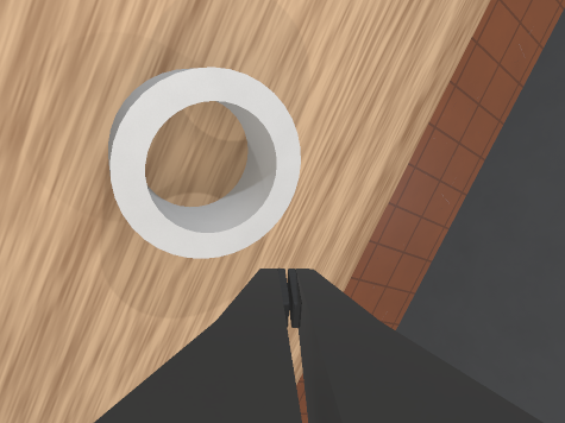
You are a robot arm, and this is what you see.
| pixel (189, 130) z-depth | 228 mm |
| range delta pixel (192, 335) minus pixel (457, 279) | -312 mm |
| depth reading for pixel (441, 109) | 325 mm |
